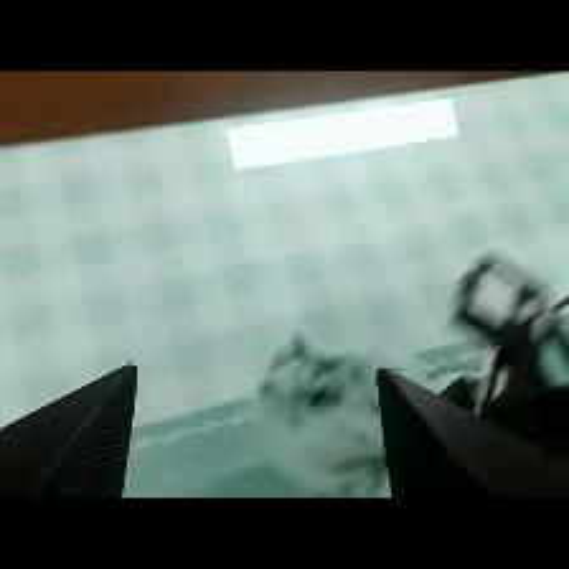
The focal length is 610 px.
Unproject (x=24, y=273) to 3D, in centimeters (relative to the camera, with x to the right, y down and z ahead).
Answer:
(-26.0, -2.3, 66.0)

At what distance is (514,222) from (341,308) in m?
0.281

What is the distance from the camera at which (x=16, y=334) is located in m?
0.632

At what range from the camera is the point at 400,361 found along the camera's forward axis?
0.694 metres

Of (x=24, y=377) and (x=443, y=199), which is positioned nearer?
(x=24, y=377)

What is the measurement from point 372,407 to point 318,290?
14.7cm

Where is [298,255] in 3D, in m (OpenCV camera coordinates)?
(0.040, -0.047, 0.728)

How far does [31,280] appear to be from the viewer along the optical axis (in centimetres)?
65.8

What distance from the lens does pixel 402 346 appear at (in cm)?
70.3

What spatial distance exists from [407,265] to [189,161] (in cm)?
29.8

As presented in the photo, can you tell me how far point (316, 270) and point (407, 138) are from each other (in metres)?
0.252

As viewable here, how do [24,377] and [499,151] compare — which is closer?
[24,377]

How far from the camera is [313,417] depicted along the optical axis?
0.651m

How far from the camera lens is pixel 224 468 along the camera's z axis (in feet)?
2.014

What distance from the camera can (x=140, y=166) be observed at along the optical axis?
29.17 inches

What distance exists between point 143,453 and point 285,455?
14.4 cm

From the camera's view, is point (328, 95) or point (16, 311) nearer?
point (16, 311)

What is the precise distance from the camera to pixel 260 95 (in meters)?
0.816

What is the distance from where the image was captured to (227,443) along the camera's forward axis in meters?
0.625

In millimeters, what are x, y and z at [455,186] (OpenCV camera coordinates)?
(254, -144, 812)

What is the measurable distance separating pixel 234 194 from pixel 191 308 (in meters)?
0.162
